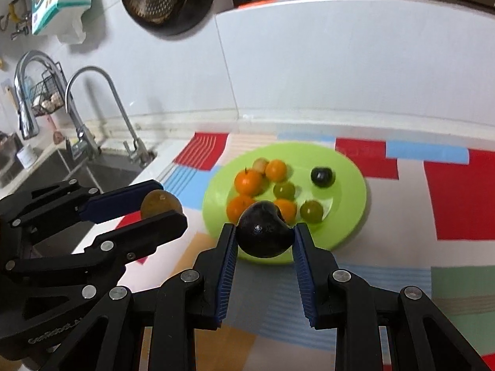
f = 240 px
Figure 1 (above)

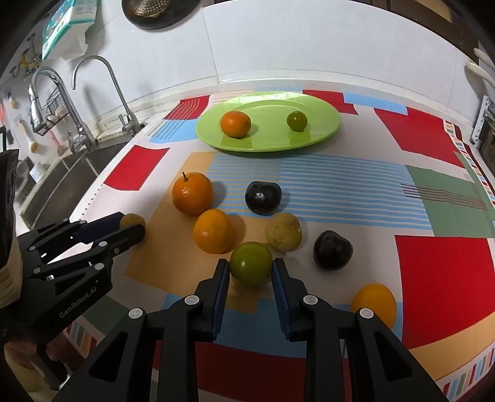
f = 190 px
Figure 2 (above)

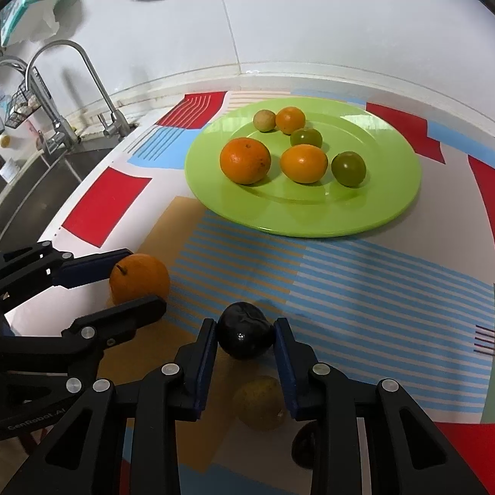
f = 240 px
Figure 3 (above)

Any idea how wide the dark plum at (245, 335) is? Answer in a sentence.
I'd say 0.029m.
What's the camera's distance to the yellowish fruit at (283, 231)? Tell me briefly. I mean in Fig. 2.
Roughly 0.128m from the viewpoint.
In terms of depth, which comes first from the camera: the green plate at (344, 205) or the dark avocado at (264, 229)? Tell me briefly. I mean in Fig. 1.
Should be the dark avocado.
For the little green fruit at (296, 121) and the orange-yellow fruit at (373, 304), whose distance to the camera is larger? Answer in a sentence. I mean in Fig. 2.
The little green fruit lies farther out.
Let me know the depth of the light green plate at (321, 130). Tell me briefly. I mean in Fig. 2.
Close to 0.218m.
